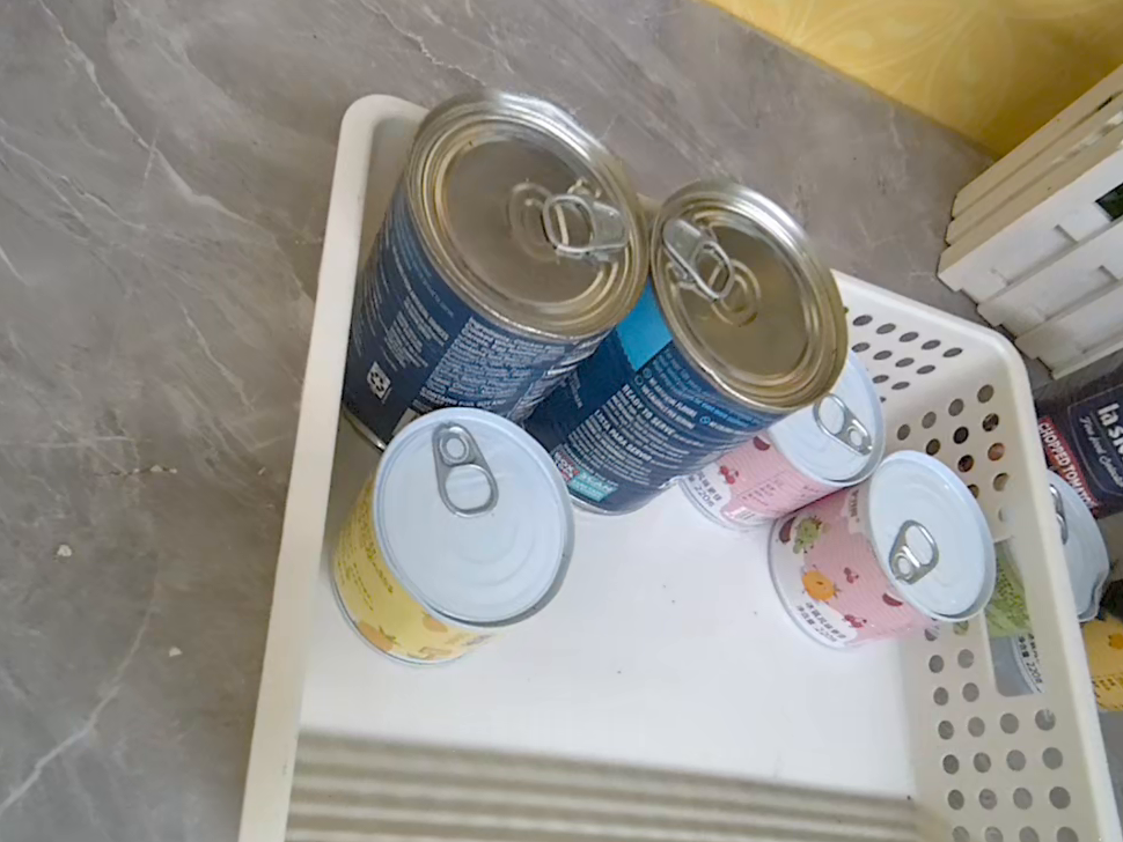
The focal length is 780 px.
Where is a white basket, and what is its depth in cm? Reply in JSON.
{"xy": [602, 782], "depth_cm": 32.3}
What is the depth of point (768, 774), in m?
0.355
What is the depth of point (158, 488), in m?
0.291
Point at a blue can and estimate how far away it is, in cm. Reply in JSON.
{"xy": [501, 277], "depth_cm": 24.0}
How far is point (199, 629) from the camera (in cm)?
28.2
